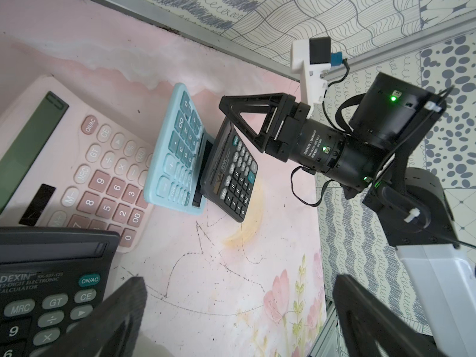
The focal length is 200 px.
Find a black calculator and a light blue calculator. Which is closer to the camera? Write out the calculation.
Black calculator: at (230, 170), depth ≈ 32.0 cm
Light blue calculator: at (185, 143), depth ≈ 23.0 cm
Comparison: 23.0 < 32.0
Answer: light blue calculator
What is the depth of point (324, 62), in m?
0.24
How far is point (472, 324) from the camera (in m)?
0.21
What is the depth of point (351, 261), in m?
0.66
